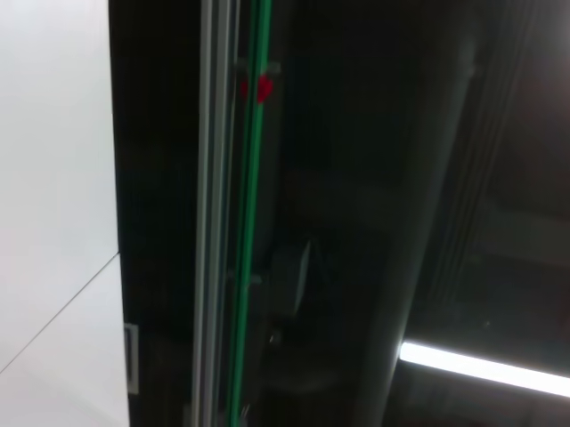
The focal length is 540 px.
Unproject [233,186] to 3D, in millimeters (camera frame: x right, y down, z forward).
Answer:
(-202, -133, 2413)

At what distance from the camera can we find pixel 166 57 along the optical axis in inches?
90.53

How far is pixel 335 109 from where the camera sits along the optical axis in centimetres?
245.9

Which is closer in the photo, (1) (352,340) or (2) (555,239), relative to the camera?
(2) (555,239)

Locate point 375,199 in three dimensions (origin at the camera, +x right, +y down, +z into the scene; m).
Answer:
(0.466, -0.080, 2.630)

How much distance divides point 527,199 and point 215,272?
4.797 feet

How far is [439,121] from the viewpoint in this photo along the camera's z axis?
94.31 inches

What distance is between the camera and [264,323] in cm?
304.1

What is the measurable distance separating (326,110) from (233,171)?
0.51 metres

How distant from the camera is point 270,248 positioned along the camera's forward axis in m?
2.80

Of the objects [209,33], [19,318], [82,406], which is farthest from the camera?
[209,33]

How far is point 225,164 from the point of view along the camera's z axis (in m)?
2.27

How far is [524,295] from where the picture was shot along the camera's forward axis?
2.70 metres

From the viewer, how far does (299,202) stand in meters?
2.69

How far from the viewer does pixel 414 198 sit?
2.59 metres

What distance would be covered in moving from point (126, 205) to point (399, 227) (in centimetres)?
136.2

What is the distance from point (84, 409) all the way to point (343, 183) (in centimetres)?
191.4

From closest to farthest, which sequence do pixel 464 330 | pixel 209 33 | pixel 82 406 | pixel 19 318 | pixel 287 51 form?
pixel 19 318, pixel 82 406, pixel 209 33, pixel 287 51, pixel 464 330

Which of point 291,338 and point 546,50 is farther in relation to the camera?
point 291,338

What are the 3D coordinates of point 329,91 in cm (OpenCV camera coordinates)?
(22.3, -56.0, 242.6)

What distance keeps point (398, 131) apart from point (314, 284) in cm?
94.5

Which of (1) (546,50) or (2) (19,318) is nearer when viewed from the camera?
(2) (19,318)

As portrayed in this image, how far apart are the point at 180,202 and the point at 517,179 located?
1.55 m
